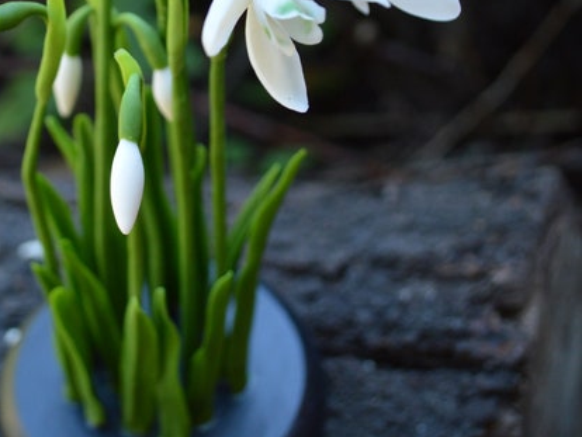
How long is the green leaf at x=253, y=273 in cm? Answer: Approx. 6.0 cm.
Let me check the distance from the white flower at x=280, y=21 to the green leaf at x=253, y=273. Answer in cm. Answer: Approx. 8.4 cm.
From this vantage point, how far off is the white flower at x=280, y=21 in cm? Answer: Approx. 29.2 cm.
